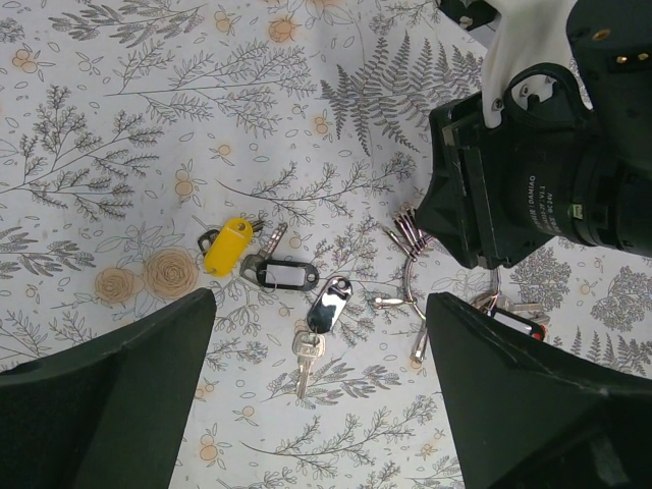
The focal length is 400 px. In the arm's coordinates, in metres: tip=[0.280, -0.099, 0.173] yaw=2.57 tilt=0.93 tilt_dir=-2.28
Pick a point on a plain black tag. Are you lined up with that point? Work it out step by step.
Plain black tag: at (329, 303)
Where the gripper would land if lowered straight down: (285, 282)
Gap right in the image: about 0.036 m
Gap up in the image: about -0.016 m
Image right, in the arm's axes = (cos(yaw), sin(yaw)) = (cos(2.57), sin(2.57)) = (-0.841, 0.541)
Image up, in the arm's axes = (-sin(yaw), cos(yaw)) = (-0.541, -0.841)
Move = gap right * image right + gap up * image up = 0.036 * (-0.841, 0.541) + (-0.016) * (-0.541, -0.841) = (-0.022, 0.033) m
Goal = tip + move = (0.280, -0.099) + (-0.022, 0.033) = (0.258, -0.066) m
Distance to move = sqrt((-0.022)^2 + 0.033^2) = 0.040 m
Lined up (within 0.02 m)? 0.040 >= 0.02, so no
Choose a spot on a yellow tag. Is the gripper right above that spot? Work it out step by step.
Yellow tag: at (226, 245)
Where the gripper would land if lowered straight down: (285, 282)
Gap right in the image: about -0.044 m
Gap up in the image: about 0.028 m
Image right, in the arm's axes = (cos(yaw), sin(yaw)) = (cos(2.57), sin(2.57)) = (-0.841, 0.541)
Image up, in the arm's axes = (-sin(yaw), cos(yaw)) = (-0.541, -0.841)
Move = gap right * image right + gap up * image up = -0.044 * (-0.841, 0.541) + 0.028 * (-0.541, -0.841) = (0.022, -0.047) m
Goal = tip + move = (0.280, -0.099) + (0.022, -0.047) = (0.302, -0.146) m
Distance to move = sqrt(0.022^2 + (-0.047)^2) = 0.052 m
Lined up (within 0.02 m)? 0.052 >= 0.02, so no
